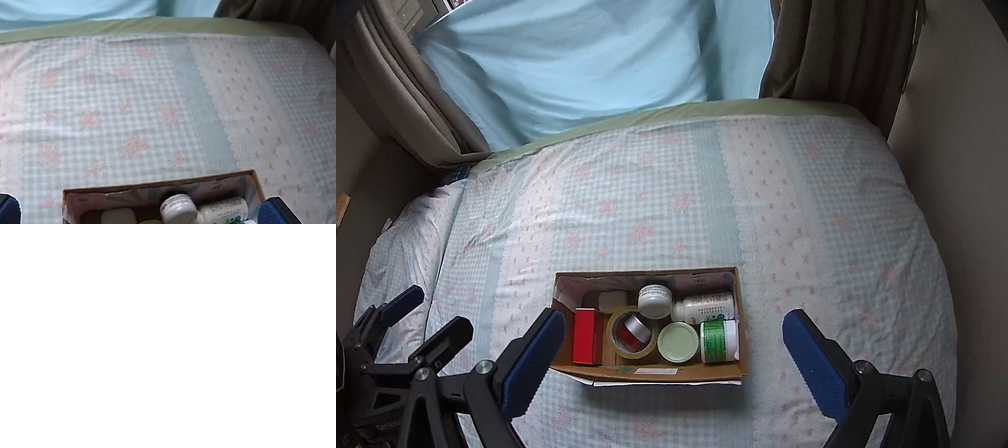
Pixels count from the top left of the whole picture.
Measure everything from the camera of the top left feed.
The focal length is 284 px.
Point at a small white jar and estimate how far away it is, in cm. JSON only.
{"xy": [178, 211], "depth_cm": 41.5}
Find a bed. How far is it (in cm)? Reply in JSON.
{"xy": [93, 121], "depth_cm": 59.7}
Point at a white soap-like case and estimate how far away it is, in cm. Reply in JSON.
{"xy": [118, 219], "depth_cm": 46.5}
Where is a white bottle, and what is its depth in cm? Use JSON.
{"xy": [220, 211], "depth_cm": 45.2}
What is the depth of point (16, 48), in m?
0.71
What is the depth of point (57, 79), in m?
0.66
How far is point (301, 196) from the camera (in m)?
0.52
